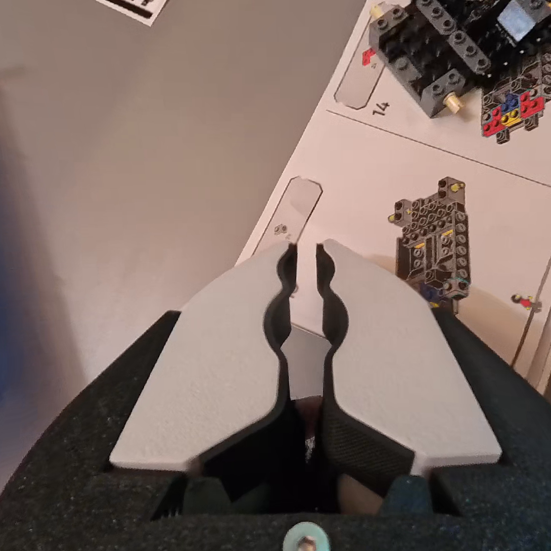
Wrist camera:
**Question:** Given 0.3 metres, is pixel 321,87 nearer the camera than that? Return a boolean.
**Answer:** True

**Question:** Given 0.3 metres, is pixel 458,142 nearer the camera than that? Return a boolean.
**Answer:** True

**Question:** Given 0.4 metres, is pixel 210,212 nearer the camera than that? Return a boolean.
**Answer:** True

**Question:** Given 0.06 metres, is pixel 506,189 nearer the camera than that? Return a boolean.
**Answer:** False

